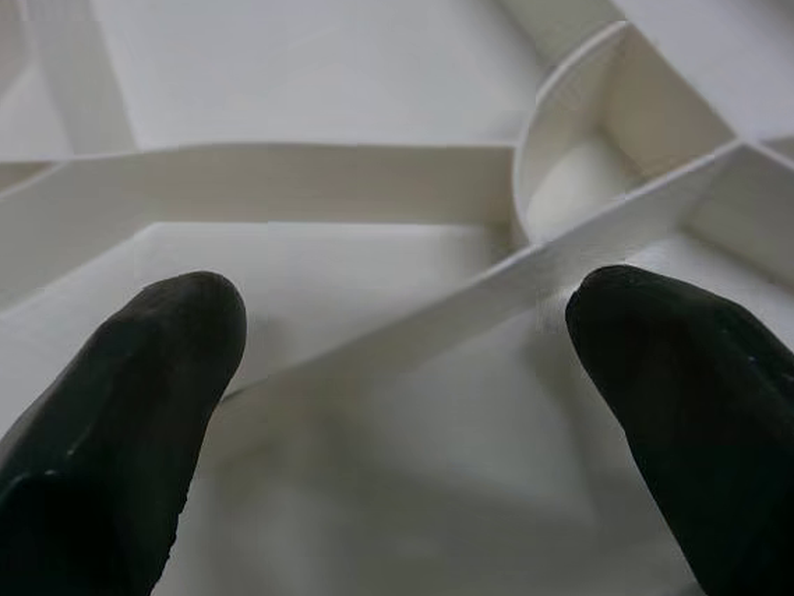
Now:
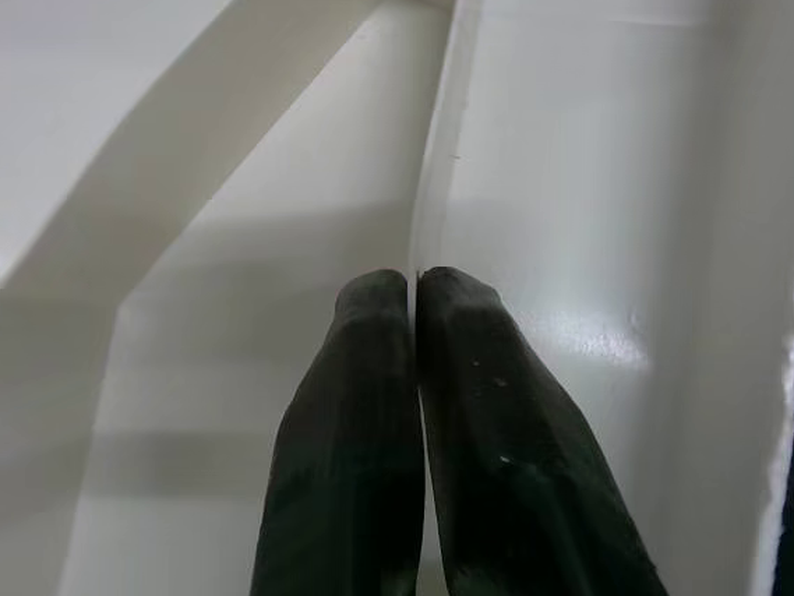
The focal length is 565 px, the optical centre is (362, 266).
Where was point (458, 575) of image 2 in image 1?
on the gripper
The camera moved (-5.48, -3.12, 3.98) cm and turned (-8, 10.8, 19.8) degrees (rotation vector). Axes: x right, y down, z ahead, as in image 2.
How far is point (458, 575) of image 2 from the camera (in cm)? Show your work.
Same point in image 1: it moves with the camera, so can't triangulate
Depth by eye: about 6.5 cm
